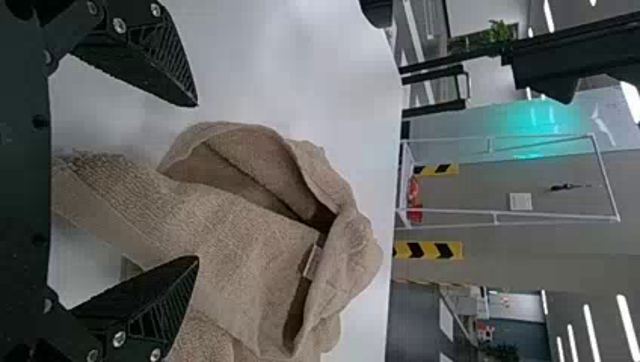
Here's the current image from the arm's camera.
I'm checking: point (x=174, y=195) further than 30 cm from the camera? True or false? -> false
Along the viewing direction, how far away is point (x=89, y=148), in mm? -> ~178 mm
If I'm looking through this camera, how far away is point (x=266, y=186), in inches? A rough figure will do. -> ~11 in
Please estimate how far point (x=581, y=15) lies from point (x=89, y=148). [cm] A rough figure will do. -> ~887 cm
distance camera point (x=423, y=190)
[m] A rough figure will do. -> ~2.47 m
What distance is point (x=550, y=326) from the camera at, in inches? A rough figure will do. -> ~443 in
